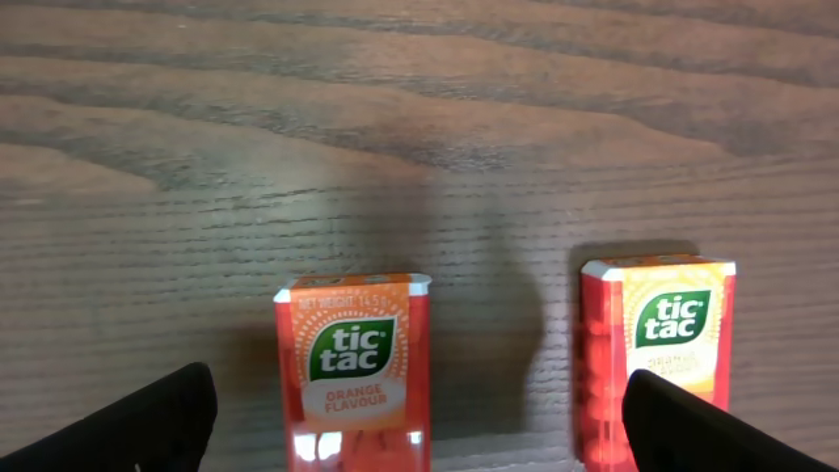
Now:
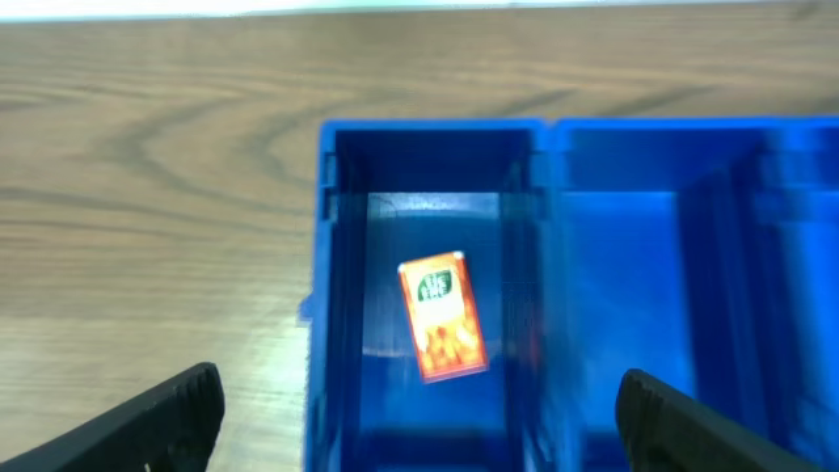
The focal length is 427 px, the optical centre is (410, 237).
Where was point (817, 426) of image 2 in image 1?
out of view
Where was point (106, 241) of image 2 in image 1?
out of view
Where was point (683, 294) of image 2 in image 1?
out of view
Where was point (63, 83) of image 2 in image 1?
out of view
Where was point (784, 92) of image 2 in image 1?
out of view
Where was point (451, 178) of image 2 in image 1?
out of view
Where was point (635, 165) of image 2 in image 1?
out of view
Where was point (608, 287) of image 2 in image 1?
out of view
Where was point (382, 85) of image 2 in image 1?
out of view
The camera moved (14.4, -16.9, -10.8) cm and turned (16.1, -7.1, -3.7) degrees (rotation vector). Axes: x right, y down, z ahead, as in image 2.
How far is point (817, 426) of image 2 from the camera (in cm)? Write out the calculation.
In image 1: out of view, so can't triangulate
Depth ≈ 15.7 cm
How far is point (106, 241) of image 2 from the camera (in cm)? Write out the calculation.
In image 1: out of view, so can't triangulate
Depth ≈ 26.8 cm
